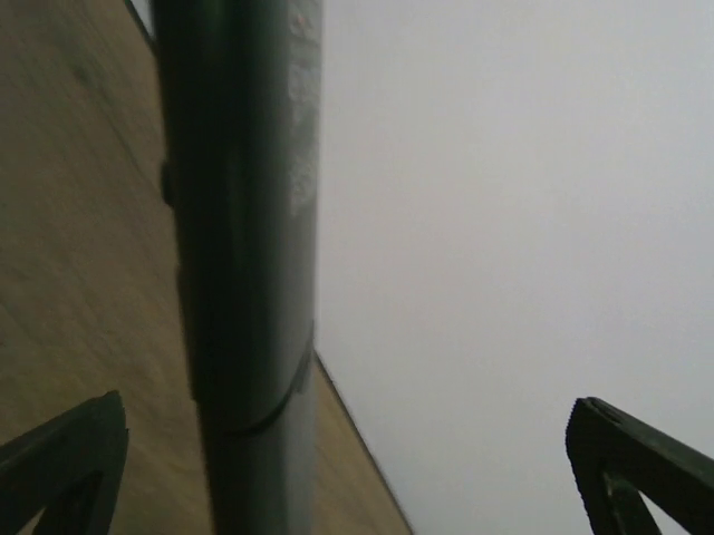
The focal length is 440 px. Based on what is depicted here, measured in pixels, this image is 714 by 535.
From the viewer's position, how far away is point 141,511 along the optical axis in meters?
0.230

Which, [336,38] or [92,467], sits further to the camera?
[336,38]

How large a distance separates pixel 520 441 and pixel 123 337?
16.96 inches

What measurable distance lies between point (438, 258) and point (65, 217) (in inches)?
12.18

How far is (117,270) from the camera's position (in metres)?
0.267

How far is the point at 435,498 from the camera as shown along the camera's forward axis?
0.549 meters

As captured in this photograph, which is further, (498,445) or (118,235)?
(498,445)

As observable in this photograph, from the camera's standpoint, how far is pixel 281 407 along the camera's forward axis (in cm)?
6.2

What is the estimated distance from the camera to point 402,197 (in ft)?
1.362

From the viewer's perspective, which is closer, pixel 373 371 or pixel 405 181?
pixel 405 181

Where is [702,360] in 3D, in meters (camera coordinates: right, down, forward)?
(0.332, 0.089, 0.412)

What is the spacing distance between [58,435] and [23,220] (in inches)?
7.86

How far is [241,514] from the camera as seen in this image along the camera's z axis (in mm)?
67

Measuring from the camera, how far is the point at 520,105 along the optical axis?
1.195 ft

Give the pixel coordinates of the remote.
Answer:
(239,223)

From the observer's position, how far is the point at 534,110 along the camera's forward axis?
0.364m

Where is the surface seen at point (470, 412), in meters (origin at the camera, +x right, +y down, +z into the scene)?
(0.130, 0.165, 0.490)

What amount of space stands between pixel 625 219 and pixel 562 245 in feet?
0.181
